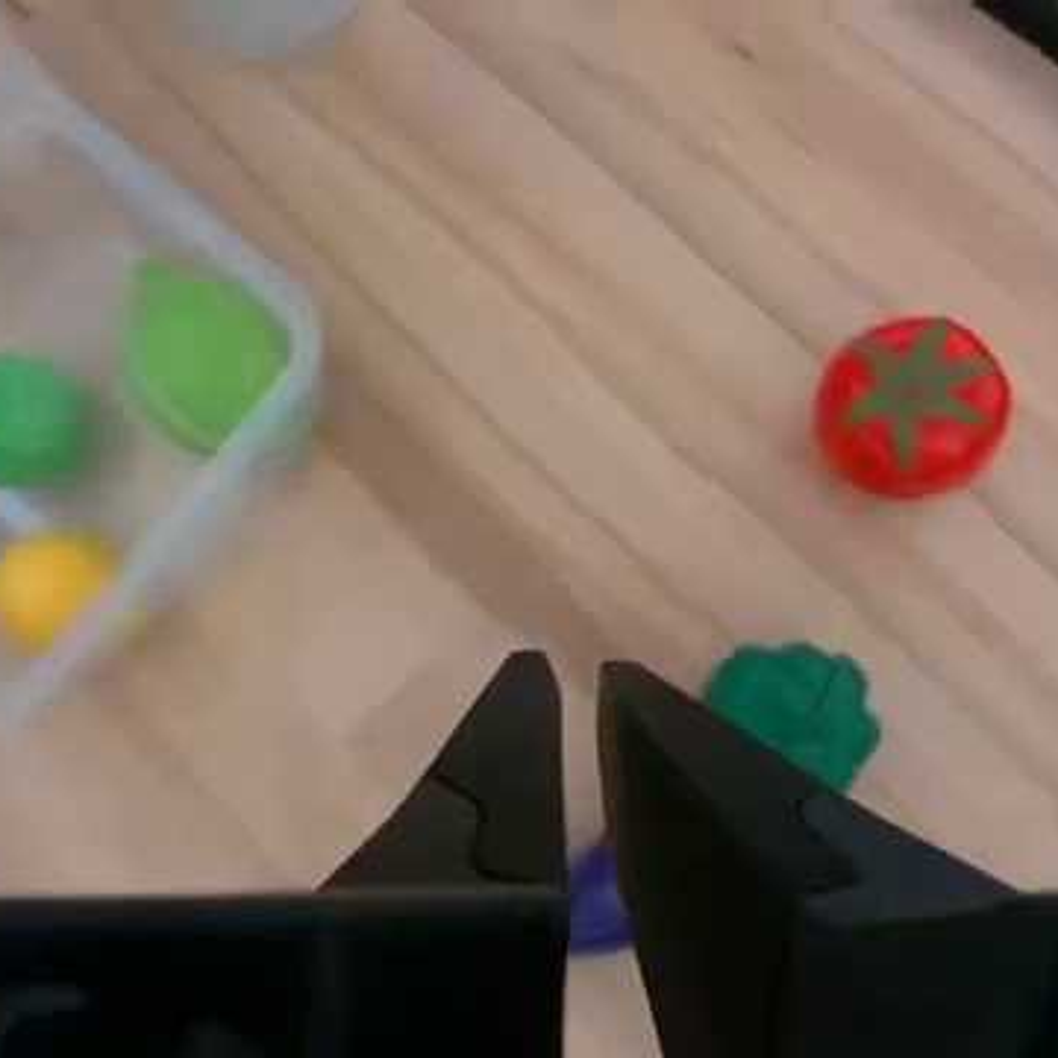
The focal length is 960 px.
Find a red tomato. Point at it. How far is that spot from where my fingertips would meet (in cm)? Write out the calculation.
Where the fingertips would meet: pixel (563, 703), depth ≈ 10.9 cm
Red tomato: pixel (918, 392), depth ≈ 27.4 cm
Ahead = object depth − fingertip depth = 27.4 − 10.9 = 16.5 cm
Right of the fingertips ≈ 11.8 cm
Down from the fingertips ≈ -6.1 cm
Total distance = √(ahead² + right² + down²) = √(16.5² + 11.8² + (-6.1)²) = 21.2 cm
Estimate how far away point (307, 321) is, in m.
0.28
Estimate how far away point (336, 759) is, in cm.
33.0
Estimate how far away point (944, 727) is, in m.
0.30
